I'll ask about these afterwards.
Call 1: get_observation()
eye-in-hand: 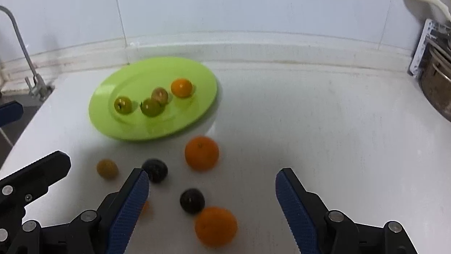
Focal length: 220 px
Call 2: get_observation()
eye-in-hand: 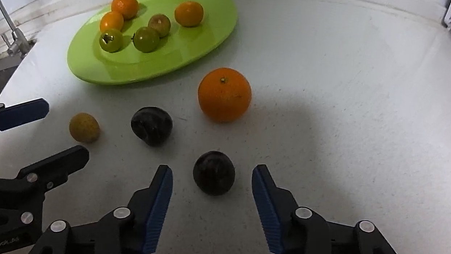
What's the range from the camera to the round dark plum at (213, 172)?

12.7 centimetres.

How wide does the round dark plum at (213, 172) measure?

2.7 centimetres.

